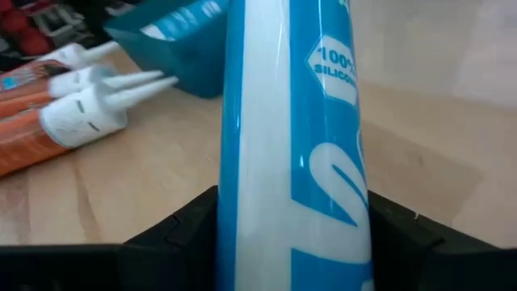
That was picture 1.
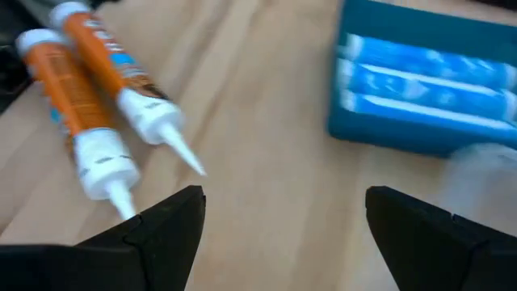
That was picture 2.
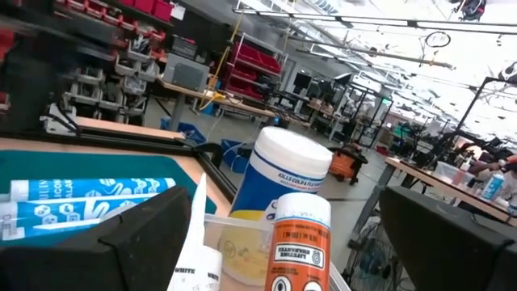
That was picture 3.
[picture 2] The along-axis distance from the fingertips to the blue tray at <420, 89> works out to 20 cm.
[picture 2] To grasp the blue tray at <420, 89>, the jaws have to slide right.
